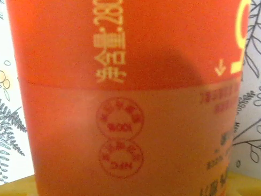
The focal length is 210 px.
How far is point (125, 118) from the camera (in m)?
0.05
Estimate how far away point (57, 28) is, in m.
0.04
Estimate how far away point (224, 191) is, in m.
0.07
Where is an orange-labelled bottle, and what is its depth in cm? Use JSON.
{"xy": [128, 77], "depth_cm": 4.5}
